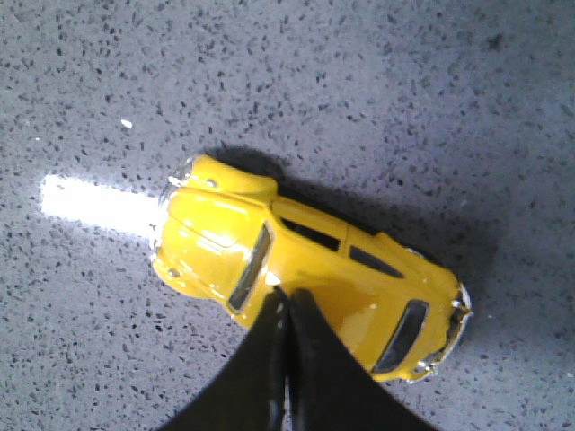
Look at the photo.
Range to the point at (344, 320)? No need to be exact. Answer: about 127 millimetres
I'd like the distance from the camera to the point at (91, 265). No need to be exact. Answer: about 174 millimetres
Which one is closer up, the point at (332, 44) or the point at (11, 257)? Answer: the point at (332, 44)
Which sits closer to the camera, the point at (282, 312) or the point at (263, 127), in this frame? Answer: the point at (282, 312)
What depth would a depth sensor at the camera report for the point at (373, 30)? No need to be exact. Answer: about 151 millimetres
The point at (332, 44) is how far from the point at (282, 312)? No need to be exact. Answer: about 97 millimetres
